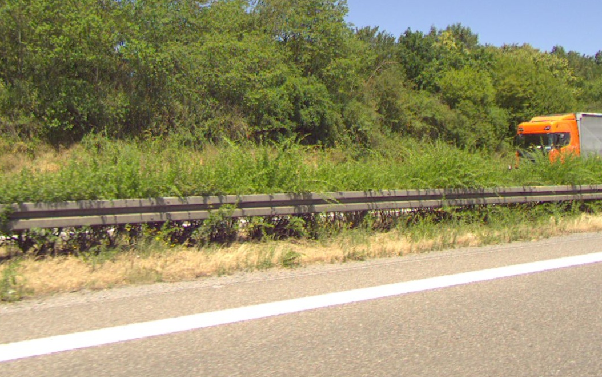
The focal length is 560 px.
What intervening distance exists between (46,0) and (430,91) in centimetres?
3712

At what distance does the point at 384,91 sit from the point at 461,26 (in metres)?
30.9

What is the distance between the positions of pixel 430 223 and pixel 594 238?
2.45 m

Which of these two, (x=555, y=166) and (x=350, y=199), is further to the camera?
(x=555, y=166)

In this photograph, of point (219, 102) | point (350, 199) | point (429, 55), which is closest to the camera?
point (350, 199)

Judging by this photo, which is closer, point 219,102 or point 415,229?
point 415,229

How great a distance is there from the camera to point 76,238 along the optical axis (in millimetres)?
6823

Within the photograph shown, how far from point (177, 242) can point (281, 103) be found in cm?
2967

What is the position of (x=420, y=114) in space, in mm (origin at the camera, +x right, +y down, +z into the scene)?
(9253, -5747, 46402)

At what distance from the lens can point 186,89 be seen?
33422mm

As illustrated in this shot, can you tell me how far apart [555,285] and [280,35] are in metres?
39.7

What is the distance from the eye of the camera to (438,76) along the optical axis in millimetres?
50070

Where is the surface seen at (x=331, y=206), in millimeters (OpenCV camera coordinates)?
(448, 268, 9139)

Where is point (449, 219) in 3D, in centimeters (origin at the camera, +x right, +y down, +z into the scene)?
(250, 48, 1031)

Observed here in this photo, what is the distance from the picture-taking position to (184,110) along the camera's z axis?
32885mm

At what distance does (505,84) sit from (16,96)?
135ft

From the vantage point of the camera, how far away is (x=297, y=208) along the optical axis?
8678mm

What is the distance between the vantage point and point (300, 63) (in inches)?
1615

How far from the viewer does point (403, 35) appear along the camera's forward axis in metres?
65.6

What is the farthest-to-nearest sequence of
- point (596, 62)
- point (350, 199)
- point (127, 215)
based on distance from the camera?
point (596, 62)
point (350, 199)
point (127, 215)

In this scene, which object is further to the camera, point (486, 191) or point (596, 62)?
point (596, 62)

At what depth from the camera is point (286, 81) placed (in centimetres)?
3662

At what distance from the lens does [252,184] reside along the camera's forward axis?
7962 millimetres
